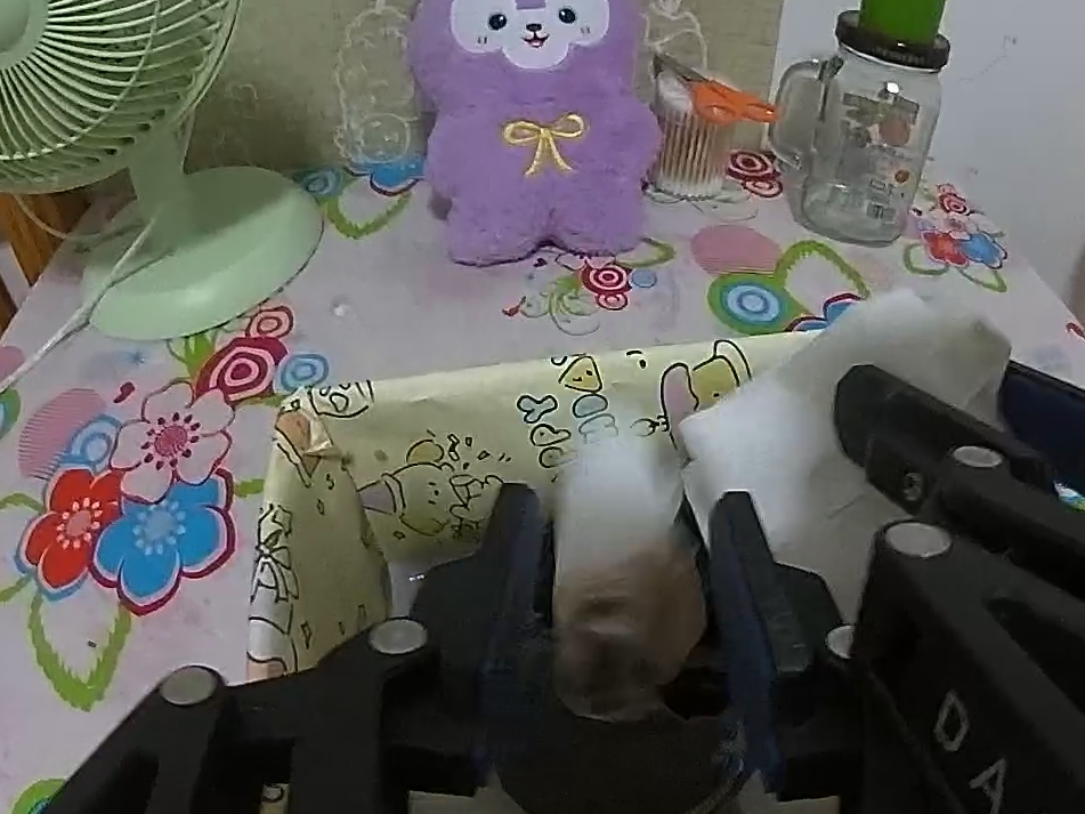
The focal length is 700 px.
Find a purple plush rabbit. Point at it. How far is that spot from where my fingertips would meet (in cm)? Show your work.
Where the fingertips would meet: pixel (616, 507), depth ≈ 13.1 cm
Purple plush rabbit: pixel (524, 43), depth ≈ 36.5 cm
Forward = object depth - fingertip depth = 36.5 - 13.1 = 23.4 cm
Right of the fingertips ≈ -5.1 cm
Down from the fingertips ≈ -19.0 cm
Distance = √(forward² + right² + down²) = √(23.4² + (-5.1)² + (-19.0)²) = 30.6 cm
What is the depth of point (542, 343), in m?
0.360
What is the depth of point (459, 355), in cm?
35.1
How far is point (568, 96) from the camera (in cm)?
37.3
